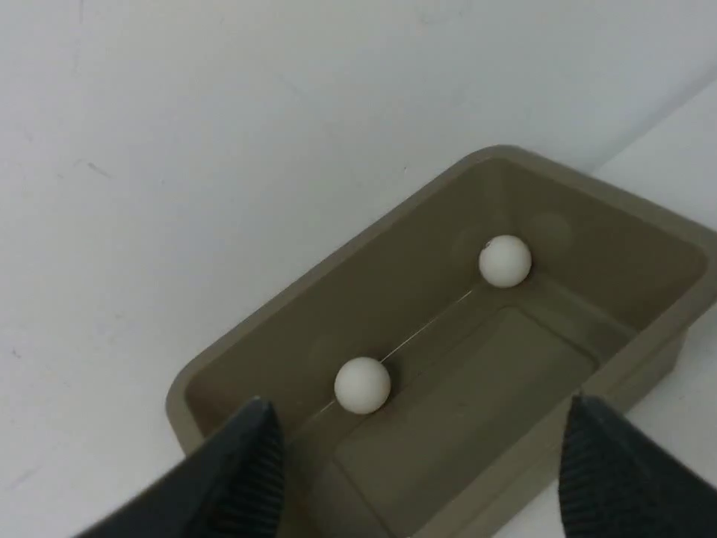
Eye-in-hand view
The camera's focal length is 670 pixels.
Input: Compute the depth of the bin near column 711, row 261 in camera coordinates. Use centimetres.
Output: About 36.5cm
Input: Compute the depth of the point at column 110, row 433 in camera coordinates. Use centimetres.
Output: About 46.7cm
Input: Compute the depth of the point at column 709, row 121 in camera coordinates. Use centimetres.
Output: About 61.4cm
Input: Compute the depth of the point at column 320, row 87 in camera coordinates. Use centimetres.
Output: About 42.8cm
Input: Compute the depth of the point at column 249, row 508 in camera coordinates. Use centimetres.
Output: About 9.7cm
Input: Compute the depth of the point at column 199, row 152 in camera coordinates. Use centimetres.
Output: About 41.2cm
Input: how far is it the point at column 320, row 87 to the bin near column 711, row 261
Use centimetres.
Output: About 25.4cm
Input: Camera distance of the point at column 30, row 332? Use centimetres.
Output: About 41.3cm
